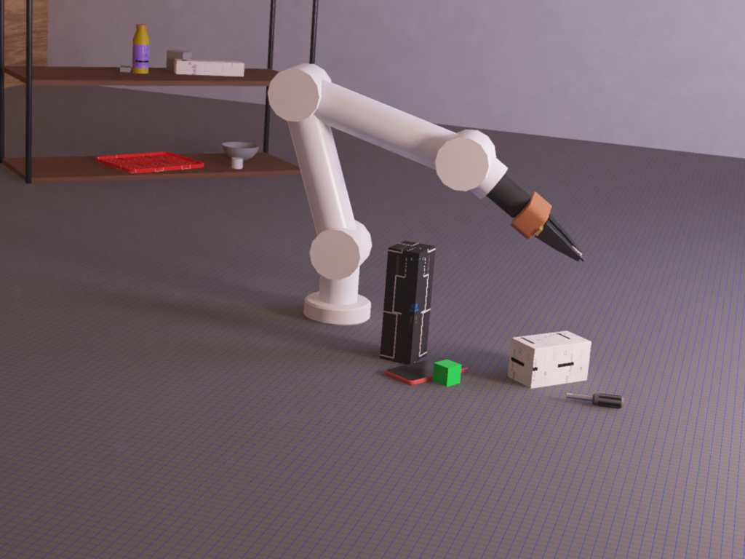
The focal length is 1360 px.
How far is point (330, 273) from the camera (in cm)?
264.2
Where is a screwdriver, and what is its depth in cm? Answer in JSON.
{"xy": [600, 399], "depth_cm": 230.4}
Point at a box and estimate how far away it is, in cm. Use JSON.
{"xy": [407, 302], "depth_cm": 242.9}
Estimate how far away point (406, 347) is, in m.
2.449
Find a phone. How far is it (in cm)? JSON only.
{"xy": [417, 371], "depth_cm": 239.8}
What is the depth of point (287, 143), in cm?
466.8
